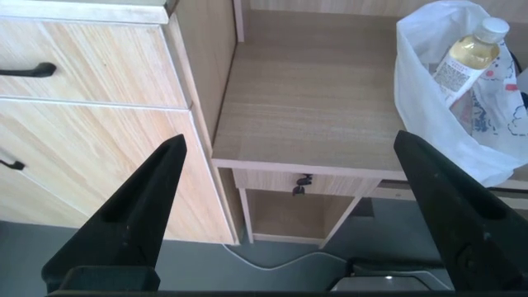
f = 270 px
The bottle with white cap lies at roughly 0.402 meters from the camera.
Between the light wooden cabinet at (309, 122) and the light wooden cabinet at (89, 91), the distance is 0.341 meters.
